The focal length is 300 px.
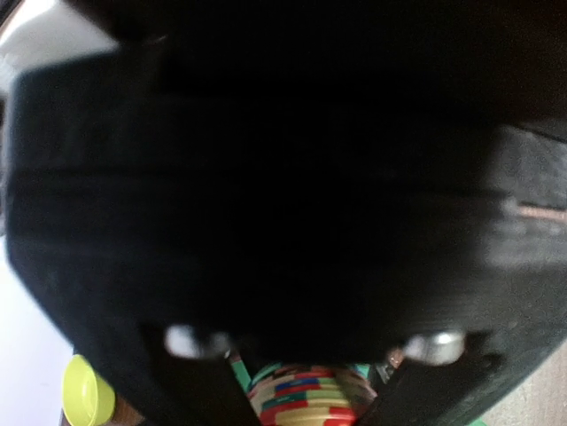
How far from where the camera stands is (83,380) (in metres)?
0.341

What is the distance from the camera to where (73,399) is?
1.039ft

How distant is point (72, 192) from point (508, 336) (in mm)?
49

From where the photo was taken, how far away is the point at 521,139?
0.021 metres

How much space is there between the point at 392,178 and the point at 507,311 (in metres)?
0.020

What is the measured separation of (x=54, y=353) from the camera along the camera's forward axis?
1.259 ft

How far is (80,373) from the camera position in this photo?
1.110ft

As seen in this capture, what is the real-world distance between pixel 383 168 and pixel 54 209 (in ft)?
0.119

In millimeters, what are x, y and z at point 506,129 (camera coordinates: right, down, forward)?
(19, -8, 21)

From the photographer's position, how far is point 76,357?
0.326 metres

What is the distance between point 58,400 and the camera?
14.53 inches

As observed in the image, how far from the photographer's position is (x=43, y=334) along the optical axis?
1.213ft

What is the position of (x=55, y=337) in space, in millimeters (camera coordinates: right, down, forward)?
(-423, 207, 389)

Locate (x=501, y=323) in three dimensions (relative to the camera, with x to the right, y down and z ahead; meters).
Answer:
(0.022, 0.011, 0.025)

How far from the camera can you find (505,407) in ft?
0.599
